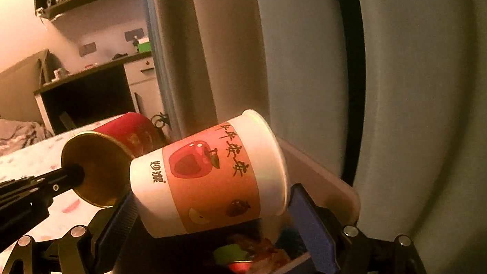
> In a depth map where nearer surfaces are rendered brighter, which of the white-and-orange cup at (223, 176) or the red paper cup at (100, 155) would appear brighter?
the white-and-orange cup
> First claim: the red paper cup at (100, 155) is nearer the camera than the white-and-orange cup at (223, 176). Second claim: the white-and-orange cup at (223, 176) is nearer the camera than the red paper cup at (100, 155). Which is false, the first claim or the second claim?
the first claim
> If a box is put right beside the red paper cup at (100, 155) on its left-hand side in the picture, is it horizontally closer to the white-and-orange cup at (223, 176) than the red paper cup at (100, 155) is?
no
> Suppose a gust pushed the red paper cup at (100, 155) leftward in the camera's view. Would that bring it nearer to the white-and-orange cup at (223, 176) side to side?
no
